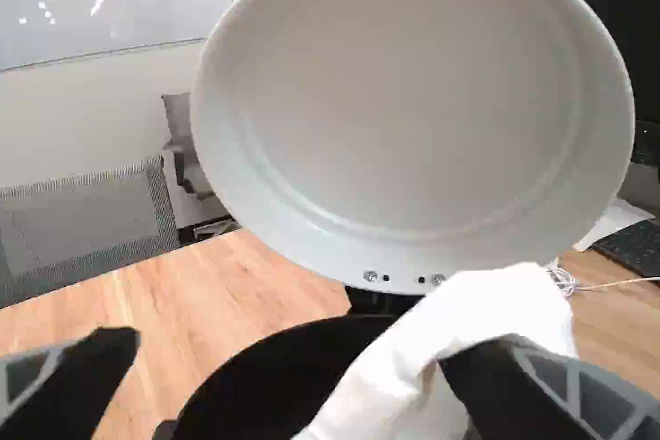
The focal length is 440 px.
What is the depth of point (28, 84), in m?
2.137
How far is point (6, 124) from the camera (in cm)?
214.1
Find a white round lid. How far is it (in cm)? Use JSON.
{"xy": [413, 108], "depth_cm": 18.6}
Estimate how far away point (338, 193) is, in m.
0.236
